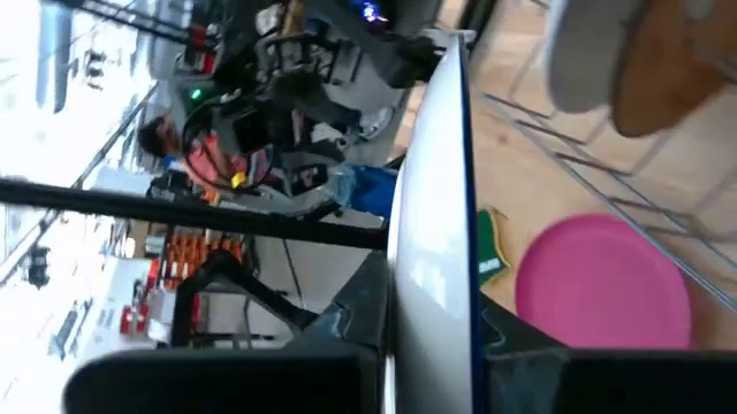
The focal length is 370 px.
the depth at the point at (514, 184)?
A) 575 mm
B) 335 mm
Answer:
A
Compute the depth of the point at (705, 273) in camera coordinates.
A) 348 mm
B) 569 mm
Answer:
A
depth check: the point at (410, 360) beyond the point at (661, 189)?
A) No
B) Yes
Answer:
A
Tell me: the point at (545, 98) or the point at (291, 292), which is nearer the camera?
A) the point at (545, 98)
B) the point at (291, 292)
Answer:
A
Compute the depth of the point at (70, 329) in camera coordinates.
A) 3744 mm
B) 1846 mm
Answer:
A
Using depth, how far is the point at (514, 184) from the point at (70, 329)?
A) 4687 mm
B) 3229 mm
Answer:
A
